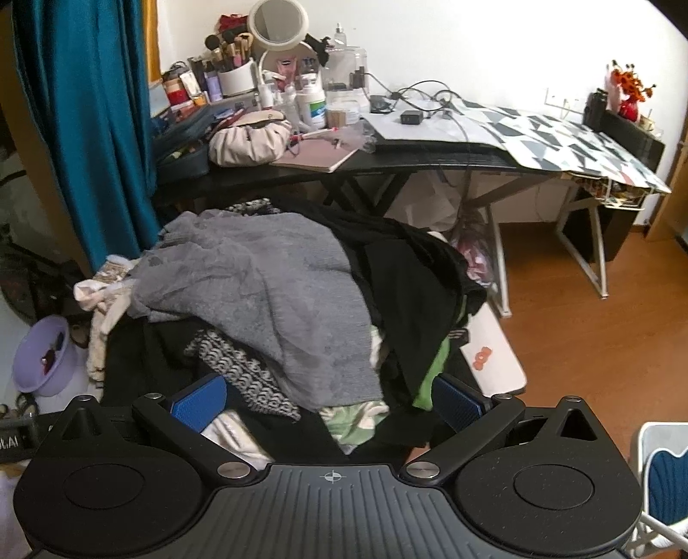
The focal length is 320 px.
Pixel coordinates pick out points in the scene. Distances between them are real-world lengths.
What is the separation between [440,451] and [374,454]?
1.578 ft

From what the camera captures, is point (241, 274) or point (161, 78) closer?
point (241, 274)

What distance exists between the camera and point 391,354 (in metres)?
0.529

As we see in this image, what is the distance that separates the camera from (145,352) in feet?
1.418

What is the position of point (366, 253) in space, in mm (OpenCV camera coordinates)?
(72, -80, 607)

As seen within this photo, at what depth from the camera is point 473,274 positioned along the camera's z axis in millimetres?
1187

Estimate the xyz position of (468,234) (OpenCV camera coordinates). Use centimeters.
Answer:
(60.0, -26.0, 126.7)

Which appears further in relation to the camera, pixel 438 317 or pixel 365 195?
pixel 365 195

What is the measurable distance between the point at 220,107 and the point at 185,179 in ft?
0.931

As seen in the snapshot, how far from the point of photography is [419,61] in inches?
39.80

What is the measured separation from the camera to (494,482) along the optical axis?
0.047 meters

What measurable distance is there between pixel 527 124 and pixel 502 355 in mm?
1032

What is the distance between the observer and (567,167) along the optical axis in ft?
2.405

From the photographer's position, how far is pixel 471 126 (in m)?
0.859

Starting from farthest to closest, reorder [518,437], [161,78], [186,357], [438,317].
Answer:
1. [161,78]
2. [438,317]
3. [186,357]
4. [518,437]

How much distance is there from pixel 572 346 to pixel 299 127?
1.460 metres

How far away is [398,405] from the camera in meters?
0.505
